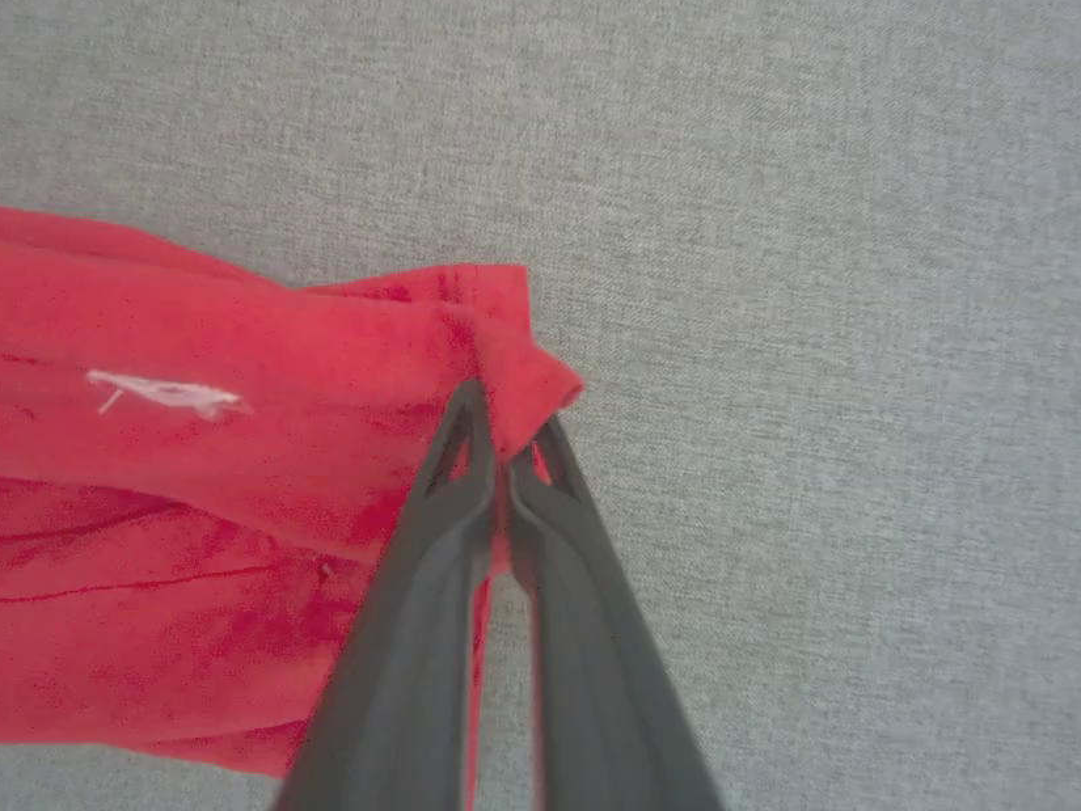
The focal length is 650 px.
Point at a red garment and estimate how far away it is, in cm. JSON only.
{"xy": [163, 413], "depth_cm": 13.6}
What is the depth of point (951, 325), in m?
0.159
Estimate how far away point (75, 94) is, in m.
0.166
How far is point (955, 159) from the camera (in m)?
0.162
